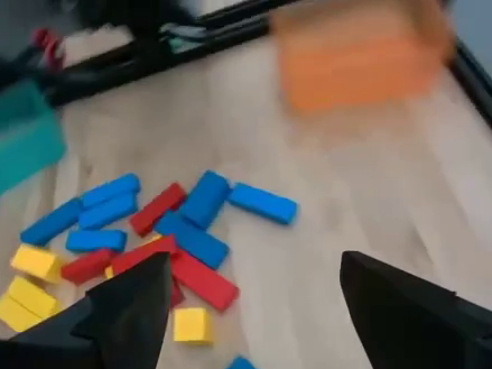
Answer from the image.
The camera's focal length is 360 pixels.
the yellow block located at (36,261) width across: 32 millimetres.
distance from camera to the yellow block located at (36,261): 427 millimetres.
